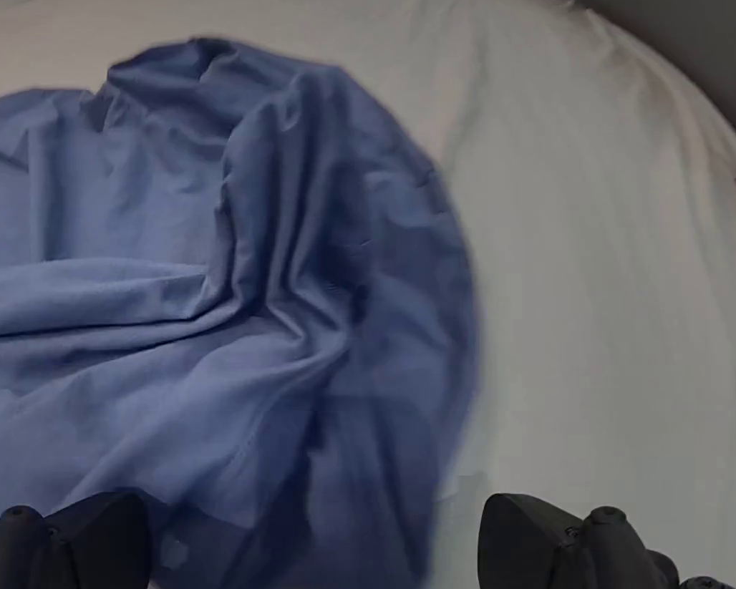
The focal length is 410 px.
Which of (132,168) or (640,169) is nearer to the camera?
(132,168)

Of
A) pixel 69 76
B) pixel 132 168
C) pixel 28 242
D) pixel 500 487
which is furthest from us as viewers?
pixel 69 76

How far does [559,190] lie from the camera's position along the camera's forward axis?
0.847ft

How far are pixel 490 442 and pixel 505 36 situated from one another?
504 mm

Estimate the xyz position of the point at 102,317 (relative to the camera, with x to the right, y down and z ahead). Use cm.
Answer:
(-13.9, 1.1, 18.3)

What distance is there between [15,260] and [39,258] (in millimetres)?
15

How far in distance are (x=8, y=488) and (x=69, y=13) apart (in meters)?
0.715

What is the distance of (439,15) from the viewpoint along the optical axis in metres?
0.456

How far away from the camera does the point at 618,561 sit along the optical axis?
73mm

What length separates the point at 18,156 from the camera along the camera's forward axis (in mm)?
199

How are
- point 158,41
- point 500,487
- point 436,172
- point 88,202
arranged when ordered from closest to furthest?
point 500,487, point 88,202, point 436,172, point 158,41

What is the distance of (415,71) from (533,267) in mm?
222

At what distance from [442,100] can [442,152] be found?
0.077 m

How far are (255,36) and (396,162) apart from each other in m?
0.217

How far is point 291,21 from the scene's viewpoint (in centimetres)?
38.6

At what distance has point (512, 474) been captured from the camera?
14.8 centimetres

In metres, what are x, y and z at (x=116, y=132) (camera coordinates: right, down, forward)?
(-0.158, -0.108, 0.216)

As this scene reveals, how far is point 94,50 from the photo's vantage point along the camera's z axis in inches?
13.07

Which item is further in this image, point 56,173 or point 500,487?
point 56,173

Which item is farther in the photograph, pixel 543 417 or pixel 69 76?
pixel 69 76

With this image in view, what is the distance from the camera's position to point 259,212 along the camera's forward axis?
7.73 inches

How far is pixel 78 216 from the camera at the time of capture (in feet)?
0.597

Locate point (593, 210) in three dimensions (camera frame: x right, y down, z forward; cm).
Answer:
(15.6, -5.9, 25.2)
